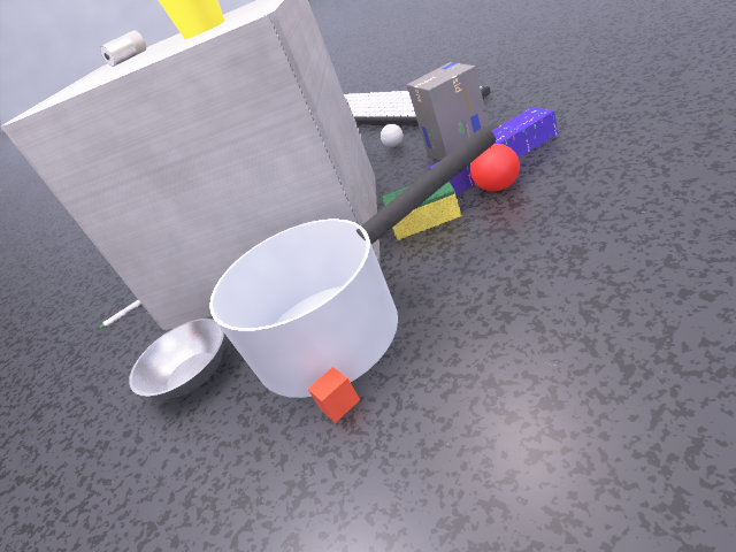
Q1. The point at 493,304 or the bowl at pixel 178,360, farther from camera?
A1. the bowl at pixel 178,360

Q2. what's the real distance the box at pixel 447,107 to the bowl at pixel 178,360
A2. 0.497m

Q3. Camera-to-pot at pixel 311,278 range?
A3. 0.604m

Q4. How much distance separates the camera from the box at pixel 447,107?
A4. 0.727m

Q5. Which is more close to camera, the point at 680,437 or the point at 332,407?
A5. the point at 680,437

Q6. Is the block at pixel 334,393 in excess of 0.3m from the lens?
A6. yes

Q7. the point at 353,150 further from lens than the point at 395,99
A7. no

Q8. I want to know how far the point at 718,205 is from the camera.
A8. 0.498m

